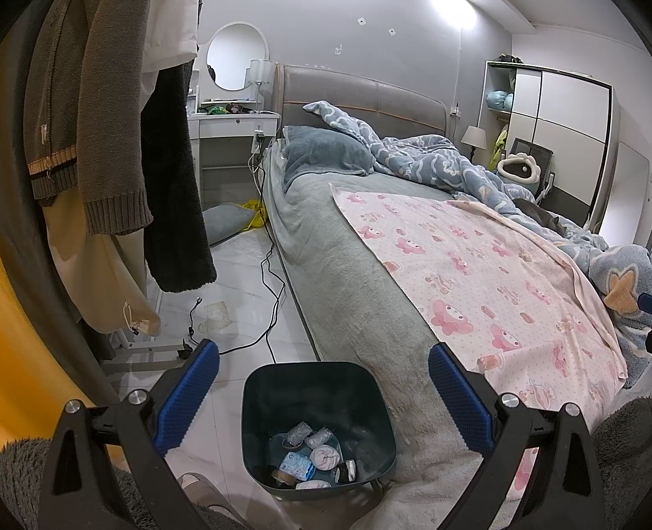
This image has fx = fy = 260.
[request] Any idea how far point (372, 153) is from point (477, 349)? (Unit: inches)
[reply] Roughly 47.1 inches
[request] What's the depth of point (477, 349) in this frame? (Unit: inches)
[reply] Roughly 11.0 inches
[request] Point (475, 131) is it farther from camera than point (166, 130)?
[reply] Yes
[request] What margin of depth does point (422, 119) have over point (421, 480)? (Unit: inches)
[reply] Roughly 63.3 inches
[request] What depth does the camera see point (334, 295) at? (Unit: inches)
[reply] Roughly 22.3 inches
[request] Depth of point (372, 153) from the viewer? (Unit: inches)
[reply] Roughly 49.7 inches
